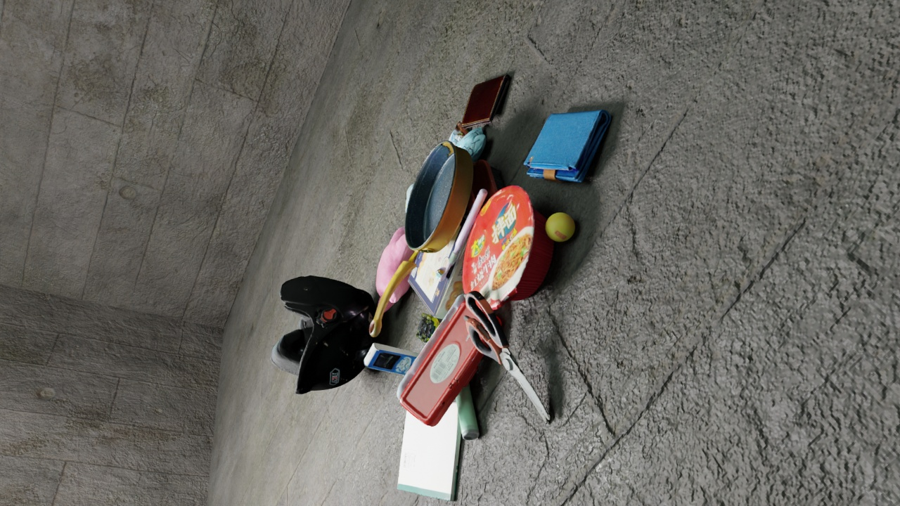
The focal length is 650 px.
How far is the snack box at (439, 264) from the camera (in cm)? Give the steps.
Opposite edges: (475, 213), (432, 315)
True size ≈ 20.3 cm
Size in pixels = √((475 - 432)² + (315 - 213)²) = 111 px
Depth = focal length × true size / size in pixels = 650 × 20.3 / 111 = 118.9 cm
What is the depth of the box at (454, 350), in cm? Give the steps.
Opposite edges: (490, 306), (413, 416)
True size ≈ 21.6 cm
Size in pixels = √((490 - 413)² + (416 - 306)²) = 134 px
Depth = focal length × true size / size in pixels = 650 × 21.6 / 134 = 104.8 cm
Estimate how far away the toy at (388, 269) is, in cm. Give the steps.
Opposite edges: (396, 229), (390, 307)
True size ≈ 16.6 cm
Size in pixels = √((396 - 390)² + (307 - 229)²) = 78 px
Depth = focal length × true size / size in pixels = 650 × 16.6 / 78 = 138.3 cm
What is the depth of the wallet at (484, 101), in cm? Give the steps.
Opposite edges: (507, 74), (459, 125)
True size ≈ 13.5 cm
Size in pixels = √((507 - 459)² + (125 - 74)²) = 70 px
Depth = focal length × true size / size in pixels = 650 × 13.5 / 70 = 125.4 cm
